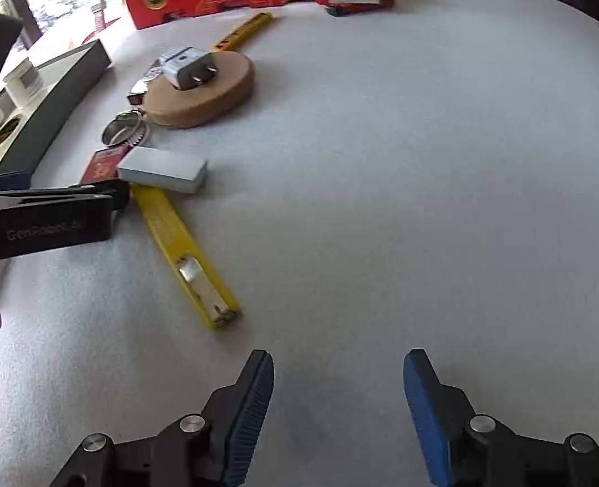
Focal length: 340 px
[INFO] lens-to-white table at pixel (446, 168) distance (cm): 17.6
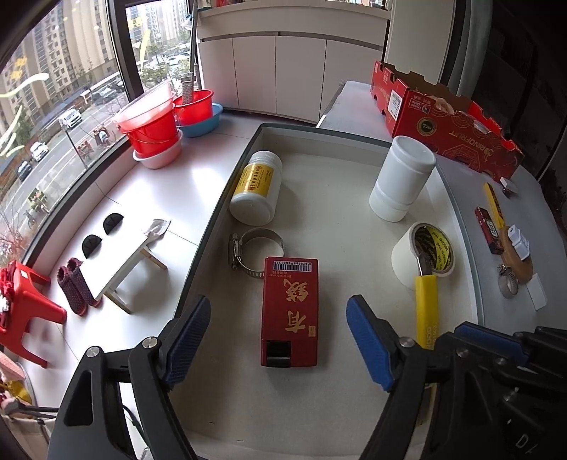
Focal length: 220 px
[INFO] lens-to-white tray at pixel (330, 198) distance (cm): 19.3
